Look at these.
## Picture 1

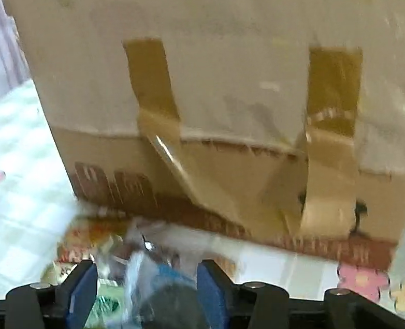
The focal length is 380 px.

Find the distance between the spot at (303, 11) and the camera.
17.0 cm
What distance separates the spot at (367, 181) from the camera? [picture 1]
21.3 cm
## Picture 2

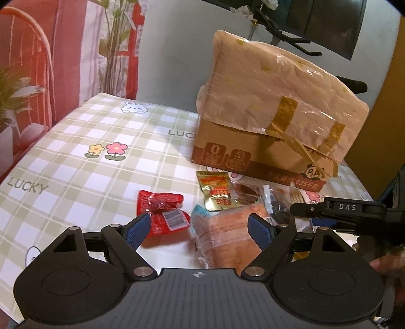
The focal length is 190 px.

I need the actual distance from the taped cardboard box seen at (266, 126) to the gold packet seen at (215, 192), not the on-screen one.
12.6 cm
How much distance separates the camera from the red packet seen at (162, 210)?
23.7 cm
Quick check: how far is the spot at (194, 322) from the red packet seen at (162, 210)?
20.4 cm
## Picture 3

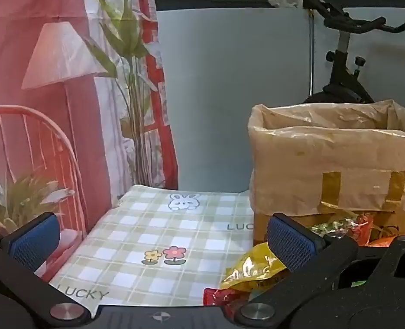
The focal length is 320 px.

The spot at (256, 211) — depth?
49.8 cm
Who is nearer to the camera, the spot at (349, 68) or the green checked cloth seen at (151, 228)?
the green checked cloth seen at (151, 228)
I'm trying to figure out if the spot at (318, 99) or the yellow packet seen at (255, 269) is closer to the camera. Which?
the yellow packet seen at (255, 269)
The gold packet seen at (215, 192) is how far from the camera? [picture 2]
28.3 cm
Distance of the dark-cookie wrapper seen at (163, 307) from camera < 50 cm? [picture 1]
yes
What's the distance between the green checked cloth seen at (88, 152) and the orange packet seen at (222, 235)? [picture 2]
26.4 cm
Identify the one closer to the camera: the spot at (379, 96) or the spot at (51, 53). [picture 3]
the spot at (51, 53)
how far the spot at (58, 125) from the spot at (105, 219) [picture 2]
28.5 cm
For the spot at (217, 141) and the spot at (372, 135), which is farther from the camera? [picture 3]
the spot at (217, 141)
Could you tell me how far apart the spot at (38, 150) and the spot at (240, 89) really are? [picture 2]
36.9 cm
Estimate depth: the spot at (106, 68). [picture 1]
24.0 cm
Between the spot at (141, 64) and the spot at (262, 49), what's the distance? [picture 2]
100.4 cm
